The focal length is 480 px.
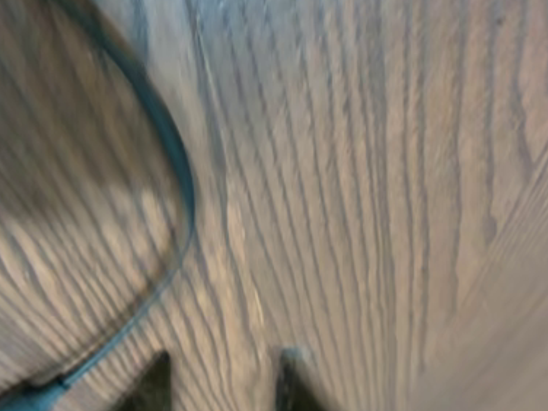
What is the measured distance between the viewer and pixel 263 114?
114mm

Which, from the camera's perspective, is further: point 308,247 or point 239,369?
point 239,369

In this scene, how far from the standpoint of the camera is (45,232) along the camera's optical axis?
0.361 ft

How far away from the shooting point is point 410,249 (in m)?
0.20

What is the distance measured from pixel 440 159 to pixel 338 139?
4.8 cm

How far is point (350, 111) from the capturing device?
4.99 inches

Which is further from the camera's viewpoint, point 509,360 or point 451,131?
point 509,360

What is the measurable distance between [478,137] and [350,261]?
6.4 centimetres

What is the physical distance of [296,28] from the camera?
10.0cm

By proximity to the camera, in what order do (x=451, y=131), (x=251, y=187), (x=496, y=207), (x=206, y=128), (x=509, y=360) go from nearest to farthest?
(x=206, y=128)
(x=251, y=187)
(x=451, y=131)
(x=496, y=207)
(x=509, y=360)

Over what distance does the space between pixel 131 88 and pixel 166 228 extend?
0.152 feet

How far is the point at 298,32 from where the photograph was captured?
0.10 meters

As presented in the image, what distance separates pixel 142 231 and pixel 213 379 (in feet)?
0.40

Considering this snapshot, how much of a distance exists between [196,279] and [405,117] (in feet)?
0.27

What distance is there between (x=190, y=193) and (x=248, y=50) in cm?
4.1

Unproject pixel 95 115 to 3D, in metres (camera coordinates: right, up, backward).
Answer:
(-0.036, 0.018, -0.093)

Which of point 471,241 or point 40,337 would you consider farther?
point 471,241

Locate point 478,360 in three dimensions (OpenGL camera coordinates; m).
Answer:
(0.182, -0.139, -0.442)

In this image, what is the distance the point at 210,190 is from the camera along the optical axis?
125 mm

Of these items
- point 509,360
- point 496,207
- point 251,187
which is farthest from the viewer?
point 509,360

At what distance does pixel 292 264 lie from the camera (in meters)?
0.17

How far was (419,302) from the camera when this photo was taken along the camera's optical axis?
0.853ft

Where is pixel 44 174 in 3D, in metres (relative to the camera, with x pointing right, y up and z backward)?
(-0.050, 0.007, -0.098)
